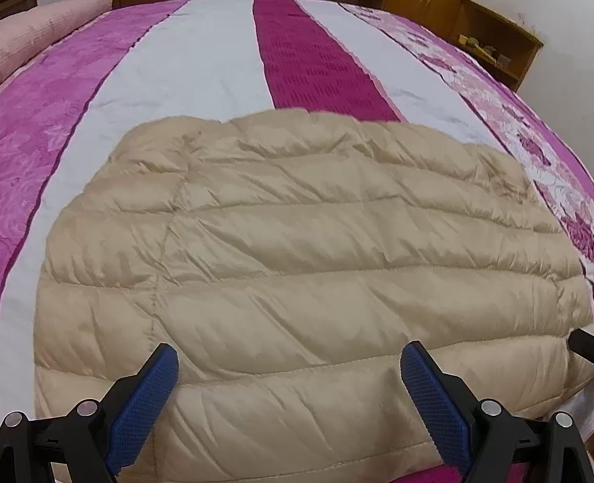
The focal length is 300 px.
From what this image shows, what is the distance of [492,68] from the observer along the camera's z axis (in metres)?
1.45

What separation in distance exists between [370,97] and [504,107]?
438 millimetres

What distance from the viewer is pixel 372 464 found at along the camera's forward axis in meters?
0.11

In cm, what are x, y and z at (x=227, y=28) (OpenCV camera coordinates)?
(-16.2, -52.5, 57.3)

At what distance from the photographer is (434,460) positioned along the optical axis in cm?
11.3

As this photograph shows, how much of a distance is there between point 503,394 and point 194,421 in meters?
0.16

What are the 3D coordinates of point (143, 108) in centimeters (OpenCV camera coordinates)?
(-20.2, -18.3, 33.0)

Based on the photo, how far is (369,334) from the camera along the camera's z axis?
0.13 metres

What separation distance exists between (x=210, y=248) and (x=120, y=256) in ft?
0.17

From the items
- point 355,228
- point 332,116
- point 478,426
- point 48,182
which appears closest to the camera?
point 478,426

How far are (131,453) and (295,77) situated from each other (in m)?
0.48

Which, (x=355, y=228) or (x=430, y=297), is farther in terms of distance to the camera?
(x=355, y=228)

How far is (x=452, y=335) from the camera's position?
0.13m

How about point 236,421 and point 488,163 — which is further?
point 488,163

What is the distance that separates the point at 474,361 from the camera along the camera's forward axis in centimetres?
12.1

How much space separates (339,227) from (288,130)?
0.09 metres

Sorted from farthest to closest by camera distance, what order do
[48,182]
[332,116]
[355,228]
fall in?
[48,182] → [332,116] → [355,228]

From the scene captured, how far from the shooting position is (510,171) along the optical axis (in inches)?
9.35

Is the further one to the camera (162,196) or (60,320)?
(162,196)

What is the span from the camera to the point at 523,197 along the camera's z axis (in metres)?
0.23

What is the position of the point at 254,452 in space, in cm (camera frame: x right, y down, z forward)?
(-1.7, 8.6, 9.8)

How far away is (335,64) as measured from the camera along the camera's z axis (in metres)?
0.47

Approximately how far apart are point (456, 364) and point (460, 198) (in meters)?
0.12
